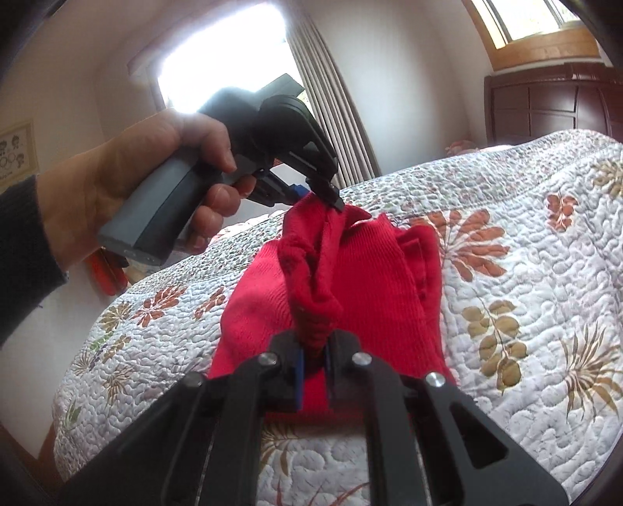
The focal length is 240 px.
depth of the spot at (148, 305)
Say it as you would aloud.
Fifty-four centimetres.
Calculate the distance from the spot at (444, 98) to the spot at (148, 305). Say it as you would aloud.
Two hundred thirty-five centimetres.
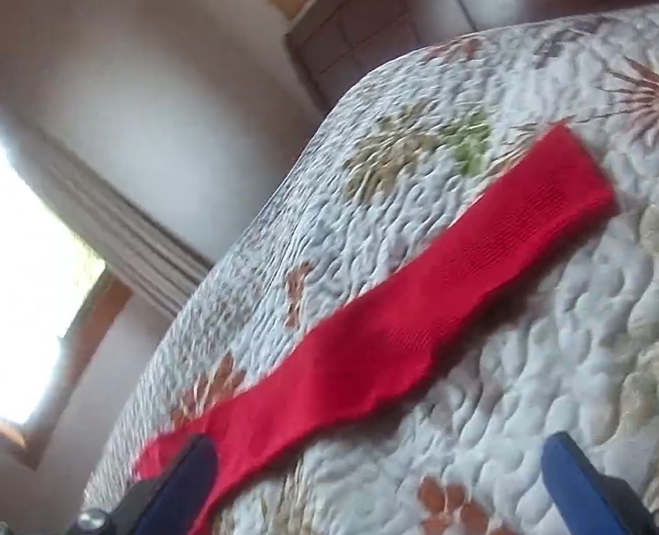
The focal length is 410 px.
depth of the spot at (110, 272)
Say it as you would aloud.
One hundred ninety-seven centimetres.
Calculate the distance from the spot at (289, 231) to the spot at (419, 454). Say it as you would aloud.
Thirty-four centimetres.
